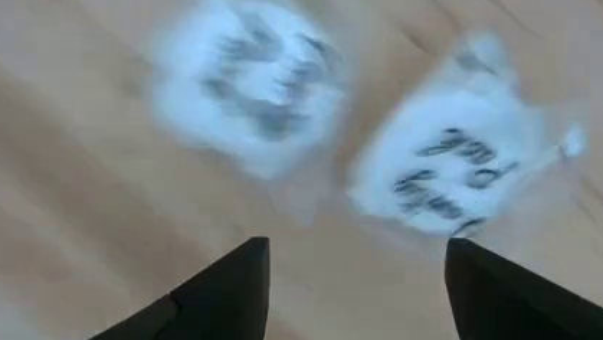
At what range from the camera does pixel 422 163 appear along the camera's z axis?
184 mm

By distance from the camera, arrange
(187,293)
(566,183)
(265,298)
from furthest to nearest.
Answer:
1. (566,183)
2. (265,298)
3. (187,293)

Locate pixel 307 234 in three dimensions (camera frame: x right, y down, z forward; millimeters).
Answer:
(3, 31, 223)

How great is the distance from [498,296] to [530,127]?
117 millimetres

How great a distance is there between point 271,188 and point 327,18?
8.2cm

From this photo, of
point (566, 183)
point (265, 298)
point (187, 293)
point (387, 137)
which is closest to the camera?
point (187, 293)

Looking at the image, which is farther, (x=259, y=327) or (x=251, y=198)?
(x=251, y=198)

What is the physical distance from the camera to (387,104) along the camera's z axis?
214 millimetres

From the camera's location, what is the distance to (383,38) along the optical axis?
0.211 meters

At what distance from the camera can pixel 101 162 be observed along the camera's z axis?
22.5 centimetres

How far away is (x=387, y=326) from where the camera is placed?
0.739ft

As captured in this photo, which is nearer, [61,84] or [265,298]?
[265,298]

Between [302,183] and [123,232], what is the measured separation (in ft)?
0.298

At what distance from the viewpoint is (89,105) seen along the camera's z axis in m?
0.223

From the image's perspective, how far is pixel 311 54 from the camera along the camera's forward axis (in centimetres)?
18.3

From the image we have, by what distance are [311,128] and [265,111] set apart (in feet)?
0.064

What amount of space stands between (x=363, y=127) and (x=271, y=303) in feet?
0.314

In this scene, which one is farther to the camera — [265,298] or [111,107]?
[111,107]

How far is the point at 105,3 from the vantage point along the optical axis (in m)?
0.217

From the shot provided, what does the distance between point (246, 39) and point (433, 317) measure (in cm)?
15.4

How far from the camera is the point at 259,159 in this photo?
0.191 meters

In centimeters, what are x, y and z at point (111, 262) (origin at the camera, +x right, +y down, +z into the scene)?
(-9.3, 4.6, 23.0)

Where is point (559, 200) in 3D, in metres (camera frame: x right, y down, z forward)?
(0.120, 0.014, 0.214)
